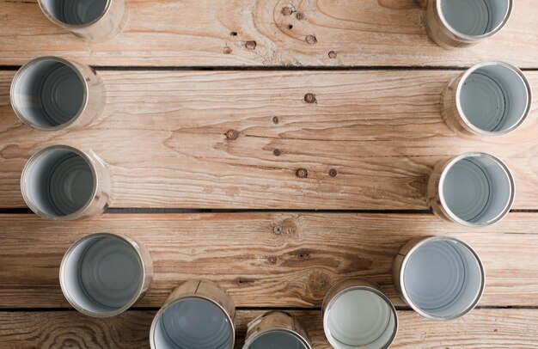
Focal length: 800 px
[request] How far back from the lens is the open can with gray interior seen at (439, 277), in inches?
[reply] 31.3 inches.
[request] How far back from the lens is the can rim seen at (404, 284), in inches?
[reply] 30.3 inches.
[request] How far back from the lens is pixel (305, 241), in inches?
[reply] 32.1 inches.
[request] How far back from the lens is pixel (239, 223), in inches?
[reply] 32.1 inches.
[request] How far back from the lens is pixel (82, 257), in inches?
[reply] 31.2 inches.
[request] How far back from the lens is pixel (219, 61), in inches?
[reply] 32.0 inches.
